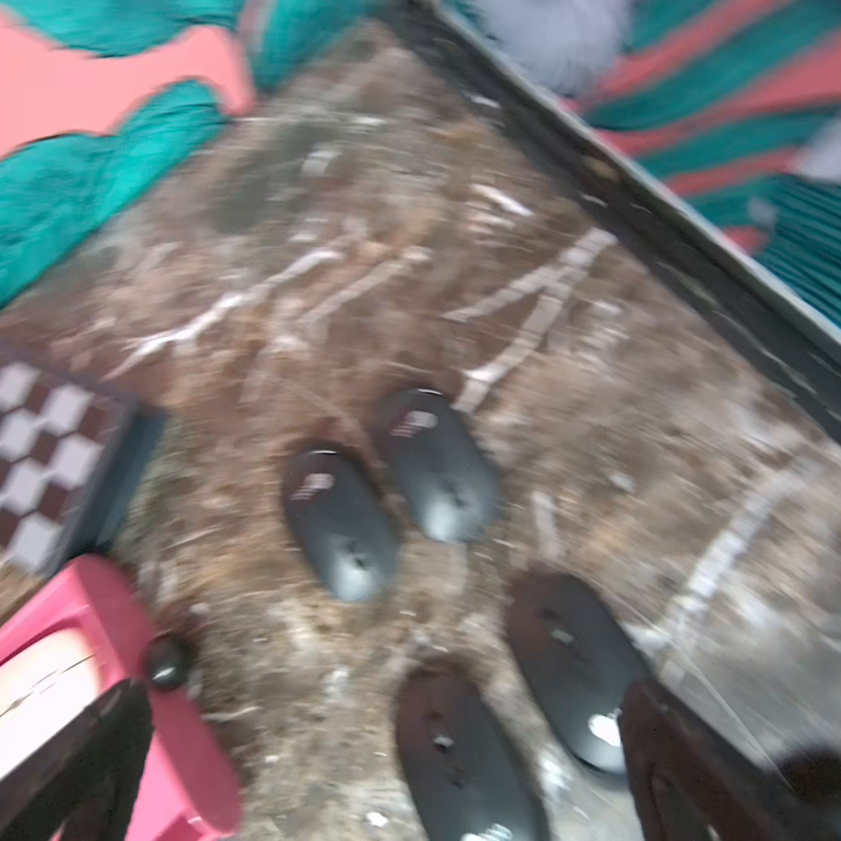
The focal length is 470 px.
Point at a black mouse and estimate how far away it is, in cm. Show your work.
Location: (469, 783)
Opposite edges: (408, 783), (512, 744)
Apparent size = √((512 − 408)² + (783 − 744)²) = 111 px
True size ≈ 5.6 cm
Depth = focal length × true size / apparent size = 470 × 5.6 / 111 = 23.7 cm
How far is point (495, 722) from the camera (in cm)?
24.2
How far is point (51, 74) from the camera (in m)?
0.349
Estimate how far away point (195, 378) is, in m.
0.360
